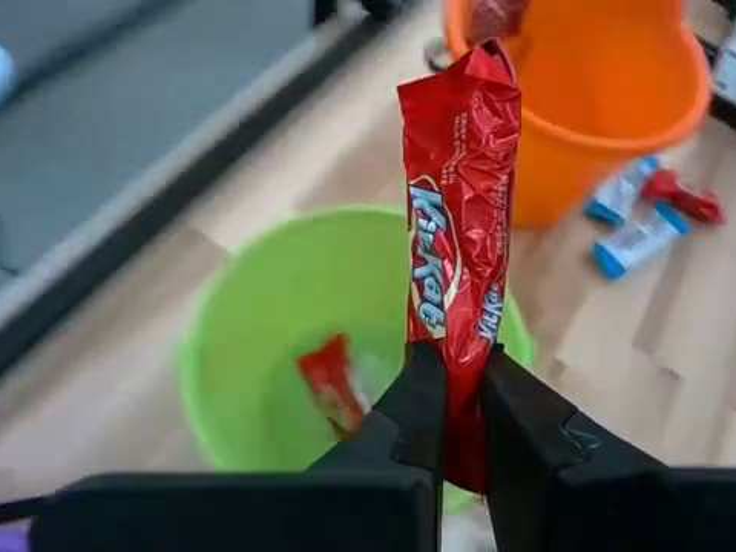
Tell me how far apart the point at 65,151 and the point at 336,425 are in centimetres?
138.0

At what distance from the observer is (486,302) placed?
0.319 ft

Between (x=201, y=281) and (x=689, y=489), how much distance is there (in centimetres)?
33.8

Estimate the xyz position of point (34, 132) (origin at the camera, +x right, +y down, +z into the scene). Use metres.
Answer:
(-0.871, -0.376, 1.386)

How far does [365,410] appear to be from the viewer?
29.8cm

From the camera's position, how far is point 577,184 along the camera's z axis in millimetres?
305

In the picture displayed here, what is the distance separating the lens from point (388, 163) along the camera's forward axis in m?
0.401

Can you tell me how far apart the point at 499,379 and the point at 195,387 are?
6.55 inches

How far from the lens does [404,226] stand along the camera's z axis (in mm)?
242

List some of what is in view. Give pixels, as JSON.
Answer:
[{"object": "red wrapper", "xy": [457, 385]}]

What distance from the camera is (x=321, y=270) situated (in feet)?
0.923

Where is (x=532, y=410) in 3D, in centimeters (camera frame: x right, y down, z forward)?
(2.5, 2.0, 7.2)

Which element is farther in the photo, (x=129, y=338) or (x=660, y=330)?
(x=660, y=330)

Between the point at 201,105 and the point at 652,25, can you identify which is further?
the point at 201,105

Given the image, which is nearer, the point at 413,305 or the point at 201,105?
the point at 413,305

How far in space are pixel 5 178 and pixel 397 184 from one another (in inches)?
51.96

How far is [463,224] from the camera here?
9.8 centimetres

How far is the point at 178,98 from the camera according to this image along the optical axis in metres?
1.473
